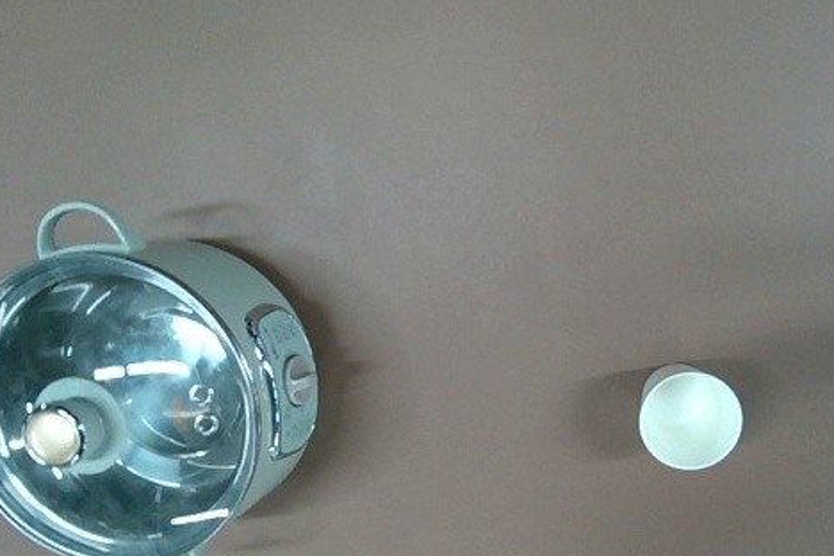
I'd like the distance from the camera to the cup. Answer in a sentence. It's roughly 0.529 m from the lens.
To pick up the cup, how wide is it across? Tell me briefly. 0.075 m or so.
